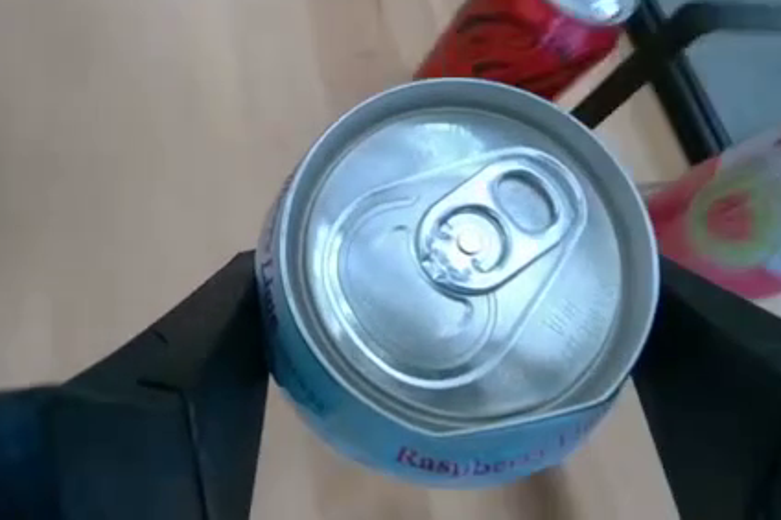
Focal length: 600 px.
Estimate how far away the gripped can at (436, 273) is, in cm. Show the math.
Physical size ≈ 5.6 cm
Edges: (282, 190), (624, 374)
Size in pixels = √((624 - 282)² + (374 - 190)²) = 388 px
Depth = focal length · physical size / size in pixels = 600 · 5.6 / 388 = 8.7 cm
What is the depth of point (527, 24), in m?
0.243
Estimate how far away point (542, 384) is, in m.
0.085
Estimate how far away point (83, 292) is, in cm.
24.6
